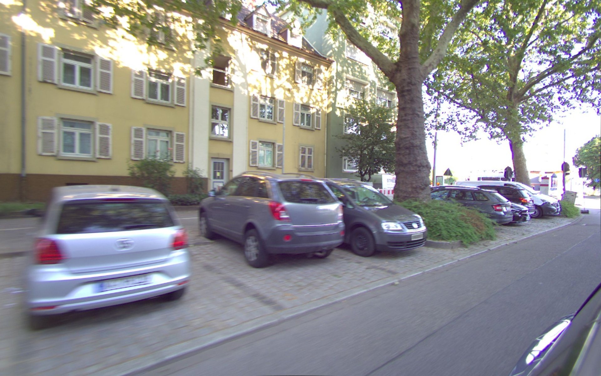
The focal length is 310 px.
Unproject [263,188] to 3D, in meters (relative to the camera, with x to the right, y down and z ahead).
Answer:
(-0.63, 0.07, 5.84)

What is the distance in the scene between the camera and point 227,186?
721 centimetres

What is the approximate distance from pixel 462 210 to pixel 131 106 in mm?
14988

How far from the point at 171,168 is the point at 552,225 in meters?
17.9

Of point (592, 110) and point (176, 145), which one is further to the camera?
point (592, 110)

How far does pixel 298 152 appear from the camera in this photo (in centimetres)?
2199

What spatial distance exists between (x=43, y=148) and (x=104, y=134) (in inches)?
91.6

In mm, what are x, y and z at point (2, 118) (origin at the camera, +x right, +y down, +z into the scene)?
(-11602, -2497, 12266)

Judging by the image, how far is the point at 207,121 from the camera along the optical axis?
17468mm

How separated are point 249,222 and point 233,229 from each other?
75 centimetres

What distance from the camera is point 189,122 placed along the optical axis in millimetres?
16961

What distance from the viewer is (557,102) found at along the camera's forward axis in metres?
21.6

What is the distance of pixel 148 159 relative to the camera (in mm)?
13653

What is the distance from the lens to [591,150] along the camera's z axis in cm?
6852

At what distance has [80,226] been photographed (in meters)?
3.18

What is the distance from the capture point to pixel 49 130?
1314cm

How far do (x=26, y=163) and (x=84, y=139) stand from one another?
2352 millimetres

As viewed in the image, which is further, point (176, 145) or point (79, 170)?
point (176, 145)

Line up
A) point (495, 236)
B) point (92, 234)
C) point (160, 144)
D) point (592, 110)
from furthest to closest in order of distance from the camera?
point (592, 110), point (160, 144), point (495, 236), point (92, 234)

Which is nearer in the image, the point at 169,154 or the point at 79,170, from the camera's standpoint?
the point at 79,170

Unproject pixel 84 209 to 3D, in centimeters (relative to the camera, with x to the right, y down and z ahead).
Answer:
(-232, 27, 341)

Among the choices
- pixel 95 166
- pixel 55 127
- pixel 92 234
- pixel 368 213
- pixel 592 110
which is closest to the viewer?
pixel 92 234

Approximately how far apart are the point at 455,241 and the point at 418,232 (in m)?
1.95
